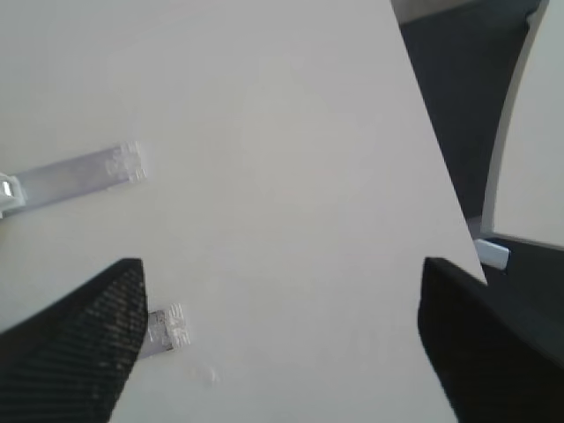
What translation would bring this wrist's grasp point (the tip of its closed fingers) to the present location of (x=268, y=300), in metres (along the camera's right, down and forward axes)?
(-0.014, 0.066, 0.257)

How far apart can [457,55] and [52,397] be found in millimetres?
1140

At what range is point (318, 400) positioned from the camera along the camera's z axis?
0.37m

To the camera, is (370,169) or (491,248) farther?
(491,248)

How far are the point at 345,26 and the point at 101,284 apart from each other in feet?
1.26

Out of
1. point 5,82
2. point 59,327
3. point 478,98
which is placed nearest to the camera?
point 59,327

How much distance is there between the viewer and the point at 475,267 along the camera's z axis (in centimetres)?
40.5

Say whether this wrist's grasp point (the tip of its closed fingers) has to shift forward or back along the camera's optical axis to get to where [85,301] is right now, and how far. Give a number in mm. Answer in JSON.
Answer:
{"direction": "back", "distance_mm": 31}

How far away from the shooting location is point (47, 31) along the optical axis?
38.7 cm

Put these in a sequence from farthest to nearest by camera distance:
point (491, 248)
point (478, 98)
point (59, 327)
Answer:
1. point (478, 98)
2. point (491, 248)
3. point (59, 327)

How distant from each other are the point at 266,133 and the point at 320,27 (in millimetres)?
118

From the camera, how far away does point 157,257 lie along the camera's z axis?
0.37 m

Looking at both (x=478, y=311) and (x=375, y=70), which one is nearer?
(x=478, y=311)

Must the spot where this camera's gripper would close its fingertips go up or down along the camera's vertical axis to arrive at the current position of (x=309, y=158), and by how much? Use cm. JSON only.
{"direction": "up", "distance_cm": 6.2}

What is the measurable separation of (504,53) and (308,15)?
2.701ft

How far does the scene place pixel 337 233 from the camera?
39.5cm

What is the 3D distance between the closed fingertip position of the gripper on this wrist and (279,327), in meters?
0.27

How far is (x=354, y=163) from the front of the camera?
1.330 feet

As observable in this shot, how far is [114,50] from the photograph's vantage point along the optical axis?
39.2 cm

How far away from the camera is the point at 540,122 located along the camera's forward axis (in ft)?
1.64

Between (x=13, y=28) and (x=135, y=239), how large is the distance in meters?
0.22

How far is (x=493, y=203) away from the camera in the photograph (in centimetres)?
48.7

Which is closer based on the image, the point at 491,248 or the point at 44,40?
the point at 44,40

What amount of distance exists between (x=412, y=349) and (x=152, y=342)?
0.23 metres

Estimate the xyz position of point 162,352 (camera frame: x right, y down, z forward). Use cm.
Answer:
(-10.3, 13.0, 36.4)

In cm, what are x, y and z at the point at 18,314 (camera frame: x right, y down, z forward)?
(-21.8, 9.5, 35.6)

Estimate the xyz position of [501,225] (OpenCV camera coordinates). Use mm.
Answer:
(241, 30, 481)
